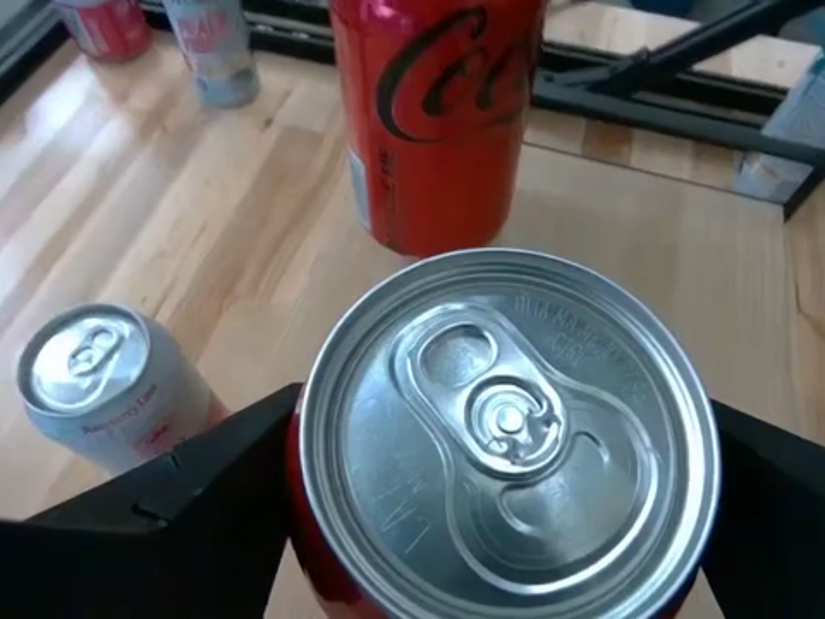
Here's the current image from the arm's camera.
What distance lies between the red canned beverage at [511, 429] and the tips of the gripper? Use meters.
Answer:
0.035 m
